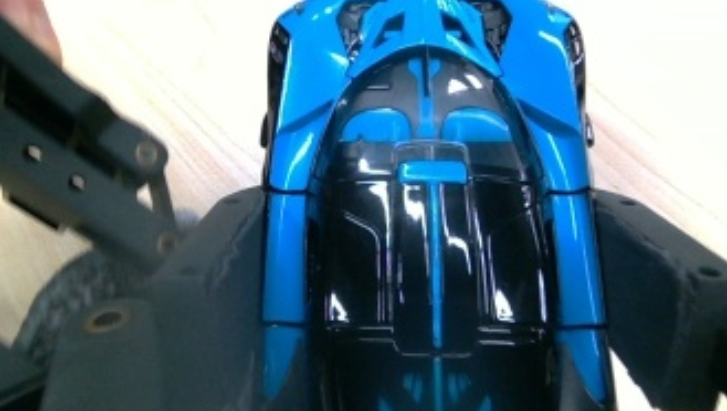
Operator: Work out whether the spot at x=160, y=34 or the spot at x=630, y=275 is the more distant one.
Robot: the spot at x=160, y=34
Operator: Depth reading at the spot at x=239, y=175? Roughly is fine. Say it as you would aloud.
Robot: two hundred fifteen millimetres
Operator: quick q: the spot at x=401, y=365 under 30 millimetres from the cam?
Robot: no
